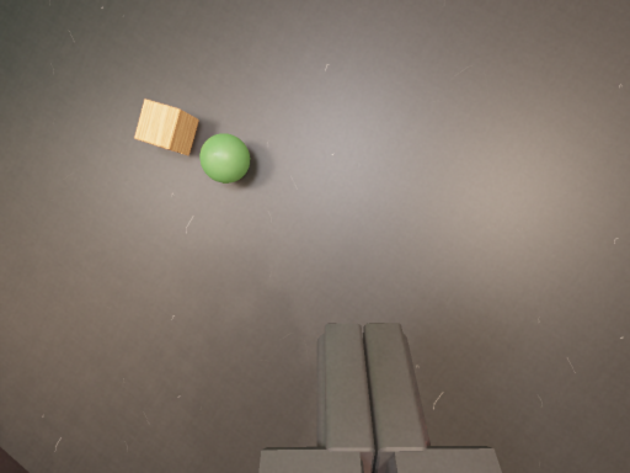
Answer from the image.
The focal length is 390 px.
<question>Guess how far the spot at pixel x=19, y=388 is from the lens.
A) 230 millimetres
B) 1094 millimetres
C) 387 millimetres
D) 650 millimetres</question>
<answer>C</answer>
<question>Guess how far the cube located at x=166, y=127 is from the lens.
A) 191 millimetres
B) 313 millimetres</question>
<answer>B</answer>
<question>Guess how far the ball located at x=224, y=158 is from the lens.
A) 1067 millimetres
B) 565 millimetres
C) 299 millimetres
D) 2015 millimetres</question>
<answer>C</answer>
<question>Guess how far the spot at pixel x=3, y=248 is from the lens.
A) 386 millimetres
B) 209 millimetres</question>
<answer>A</answer>
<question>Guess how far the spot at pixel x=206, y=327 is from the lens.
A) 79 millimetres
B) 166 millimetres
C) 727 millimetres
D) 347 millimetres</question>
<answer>D</answer>
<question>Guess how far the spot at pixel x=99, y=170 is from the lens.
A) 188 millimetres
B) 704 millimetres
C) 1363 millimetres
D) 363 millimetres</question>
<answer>D</answer>
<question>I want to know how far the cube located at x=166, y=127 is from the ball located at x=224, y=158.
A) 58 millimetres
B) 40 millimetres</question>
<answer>A</answer>
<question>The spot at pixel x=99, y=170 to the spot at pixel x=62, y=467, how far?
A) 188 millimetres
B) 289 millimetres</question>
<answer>B</answer>
